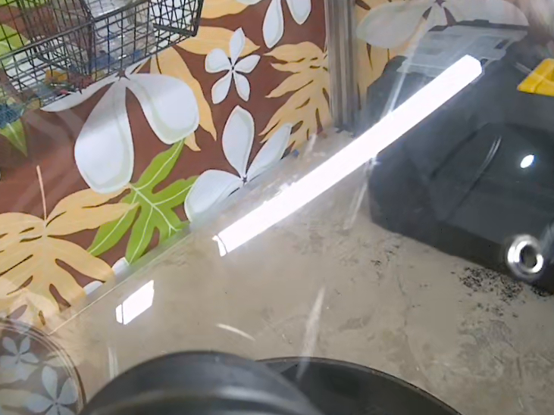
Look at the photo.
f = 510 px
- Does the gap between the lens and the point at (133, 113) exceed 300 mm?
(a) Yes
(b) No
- a
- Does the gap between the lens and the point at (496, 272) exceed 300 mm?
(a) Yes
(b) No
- a
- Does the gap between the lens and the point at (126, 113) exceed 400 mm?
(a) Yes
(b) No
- a
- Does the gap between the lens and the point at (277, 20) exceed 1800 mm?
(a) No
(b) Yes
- a
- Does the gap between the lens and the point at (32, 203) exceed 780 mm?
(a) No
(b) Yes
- a
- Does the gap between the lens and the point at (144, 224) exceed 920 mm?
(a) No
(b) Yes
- a
